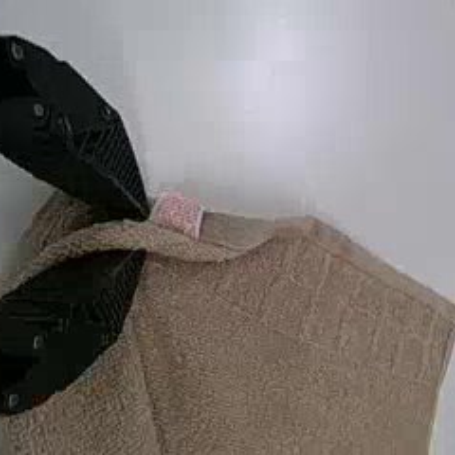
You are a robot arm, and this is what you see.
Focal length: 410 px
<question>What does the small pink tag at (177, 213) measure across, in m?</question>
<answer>0.016</answer>
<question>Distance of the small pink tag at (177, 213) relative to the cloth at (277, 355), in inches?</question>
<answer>3.7</answer>
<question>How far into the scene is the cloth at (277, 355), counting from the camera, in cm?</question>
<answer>22.5</answer>
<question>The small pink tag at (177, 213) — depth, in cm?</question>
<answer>19.6</answer>
